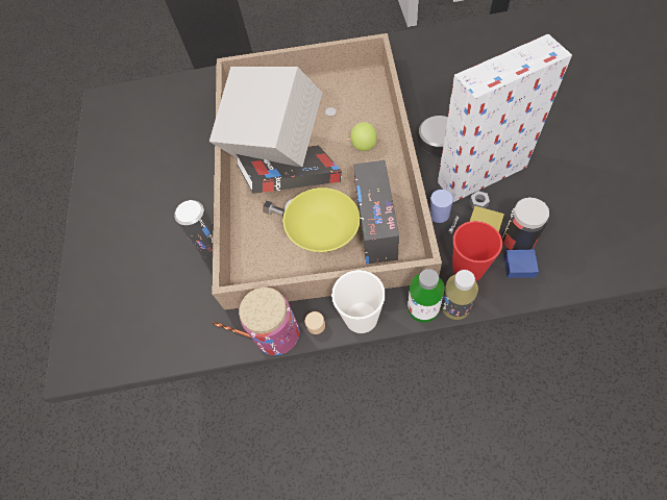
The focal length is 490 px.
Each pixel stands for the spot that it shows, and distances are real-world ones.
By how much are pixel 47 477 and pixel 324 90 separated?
154.0 centimetres

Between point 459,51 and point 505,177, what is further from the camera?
point 459,51

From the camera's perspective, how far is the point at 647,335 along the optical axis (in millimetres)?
1660

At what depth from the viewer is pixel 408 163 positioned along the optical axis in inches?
39.06

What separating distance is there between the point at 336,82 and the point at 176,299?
62.5cm

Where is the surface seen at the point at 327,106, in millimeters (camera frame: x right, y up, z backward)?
(-13, 332, -1131)

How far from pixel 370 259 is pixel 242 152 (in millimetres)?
330

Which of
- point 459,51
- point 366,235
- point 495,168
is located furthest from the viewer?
point 459,51

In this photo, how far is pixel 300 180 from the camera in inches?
36.89

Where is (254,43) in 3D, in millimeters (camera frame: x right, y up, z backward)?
(-413, 1085, -2562)

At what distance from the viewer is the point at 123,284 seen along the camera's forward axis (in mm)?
961

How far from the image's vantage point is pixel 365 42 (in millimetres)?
1126

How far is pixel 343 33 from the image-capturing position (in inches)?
99.69

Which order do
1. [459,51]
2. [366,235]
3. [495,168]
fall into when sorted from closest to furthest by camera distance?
[366,235] → [495,168] → [459,51]

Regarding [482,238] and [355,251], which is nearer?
[482,238]

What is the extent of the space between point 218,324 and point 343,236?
0.923 ft

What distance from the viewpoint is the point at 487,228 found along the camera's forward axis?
32.94 inches

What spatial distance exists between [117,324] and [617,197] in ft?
3.25

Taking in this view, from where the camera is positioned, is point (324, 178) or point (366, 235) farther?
point (324, 178)

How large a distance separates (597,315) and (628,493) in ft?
1.84

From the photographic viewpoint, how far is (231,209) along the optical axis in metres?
1.02

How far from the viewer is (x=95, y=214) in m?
1.05

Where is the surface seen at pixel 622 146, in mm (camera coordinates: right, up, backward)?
(595, 213, -1006)
